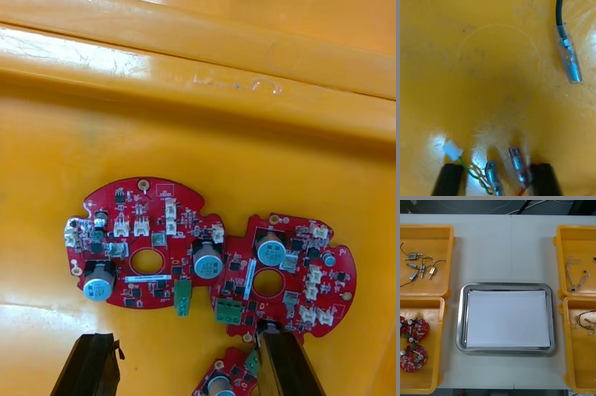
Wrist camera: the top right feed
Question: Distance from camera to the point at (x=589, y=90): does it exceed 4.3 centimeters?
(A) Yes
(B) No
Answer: (A) Yes

